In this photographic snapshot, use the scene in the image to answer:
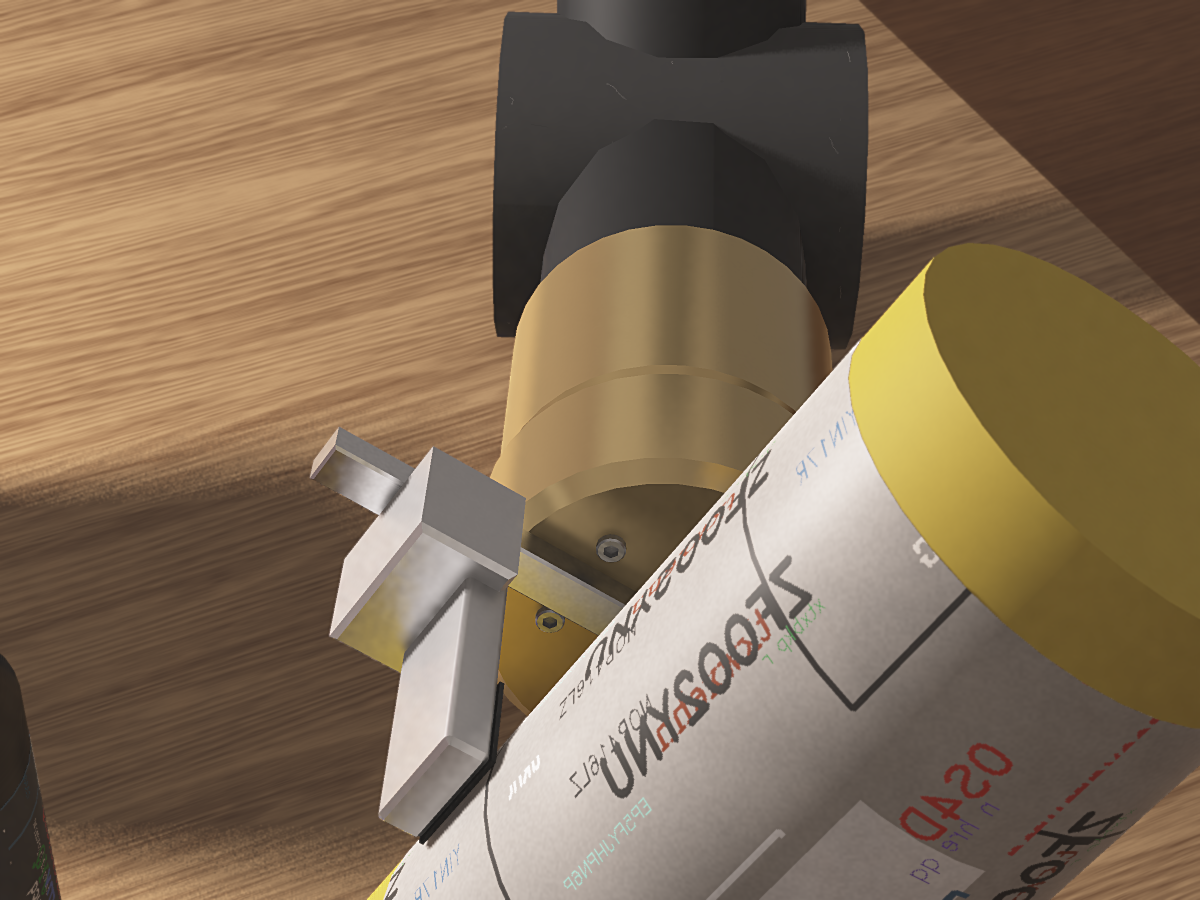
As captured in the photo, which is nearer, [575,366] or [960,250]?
[960,250]

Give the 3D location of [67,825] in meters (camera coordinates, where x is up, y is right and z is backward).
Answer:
(-0.104, -0.148, -0.706)

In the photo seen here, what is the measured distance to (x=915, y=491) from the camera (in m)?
0.30

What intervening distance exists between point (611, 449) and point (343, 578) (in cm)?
4.9

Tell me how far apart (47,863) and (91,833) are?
8.0cm

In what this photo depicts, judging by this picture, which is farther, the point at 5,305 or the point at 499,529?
the point at 5,305

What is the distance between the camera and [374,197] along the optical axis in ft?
3.04

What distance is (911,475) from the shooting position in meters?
0.30

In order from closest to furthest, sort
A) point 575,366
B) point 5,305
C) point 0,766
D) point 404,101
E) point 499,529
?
point 499,529, point 575,366, point 0,766, point 5,305, point 404,101

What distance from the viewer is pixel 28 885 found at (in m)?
0.61

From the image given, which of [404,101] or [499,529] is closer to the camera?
[499,529]

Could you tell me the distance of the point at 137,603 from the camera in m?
0.77

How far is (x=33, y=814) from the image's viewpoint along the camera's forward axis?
0.61m

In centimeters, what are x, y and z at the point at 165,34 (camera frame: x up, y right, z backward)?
(16.4, -17.2, -100.5)

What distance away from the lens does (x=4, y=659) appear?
1.974ft

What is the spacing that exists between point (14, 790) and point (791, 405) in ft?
0.80

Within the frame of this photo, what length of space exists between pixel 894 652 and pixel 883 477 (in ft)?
0.07

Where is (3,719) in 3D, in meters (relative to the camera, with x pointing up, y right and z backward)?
(-0.062, -0.137, -0.584)

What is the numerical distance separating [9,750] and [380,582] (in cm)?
22.6

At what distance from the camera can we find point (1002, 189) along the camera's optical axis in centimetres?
93.9

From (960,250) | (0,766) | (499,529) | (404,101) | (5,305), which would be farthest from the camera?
(404,101)

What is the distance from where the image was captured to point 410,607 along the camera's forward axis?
393 mm
